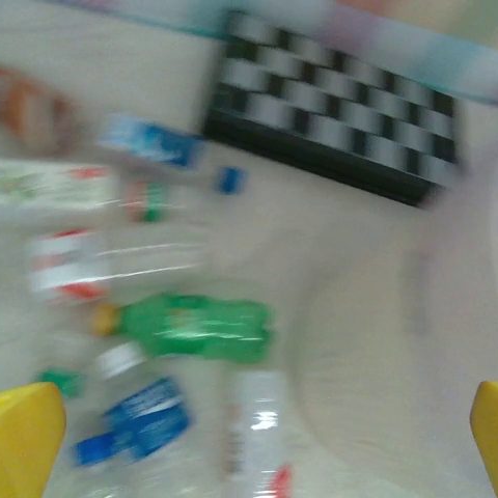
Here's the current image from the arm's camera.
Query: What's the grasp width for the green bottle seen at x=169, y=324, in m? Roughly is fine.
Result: 0.05 meters
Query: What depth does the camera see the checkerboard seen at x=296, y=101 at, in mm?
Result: 501 millimeters
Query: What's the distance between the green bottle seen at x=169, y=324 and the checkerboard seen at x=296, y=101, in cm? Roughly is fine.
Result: 31 centimeters
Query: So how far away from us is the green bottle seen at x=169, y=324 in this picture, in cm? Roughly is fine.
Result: 35 centimeters
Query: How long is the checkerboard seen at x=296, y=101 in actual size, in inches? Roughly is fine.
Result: 13 inches
